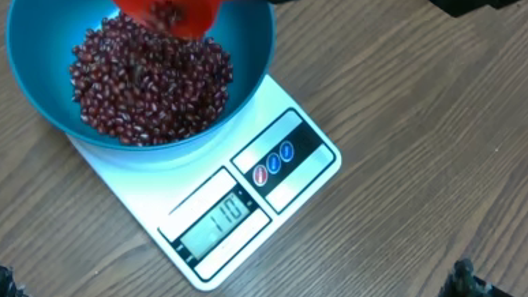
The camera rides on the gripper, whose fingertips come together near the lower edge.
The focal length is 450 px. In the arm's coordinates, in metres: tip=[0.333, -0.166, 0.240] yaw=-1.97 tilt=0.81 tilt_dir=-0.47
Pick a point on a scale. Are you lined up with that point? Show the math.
Scale: pixel (233, 210)
Where the gripper would land if lowered vertically: (209, 295)
Gap right in the image ≈ 0.016 m
Gap up in the image ≈ 0.060 m
Image right, in the arm's axes = (cos(yaw), sin(yaw)) = (cos(-1.97), sin(-1.97)) = (-0.389, -0.921)
Image up, in the arm's axes = (-sin(yaw), cos(yaw)) = (0.921, -0.389)
Move = gap right × image right + gap up × image up = 0.016 × (-0.389, -0.921) + 0.060 × (0.921, -0.389) = (0.049, -0.038) m
Target = tip + move = (0.333, -0.166) + (0.049, -0.038) = (0.382, -0.204) m
Distance to move = √(0.049² + (-0.038)²) = 0.062 m
Lined up (within 0.02 m)? 0.062 ≥ 0.02, so no
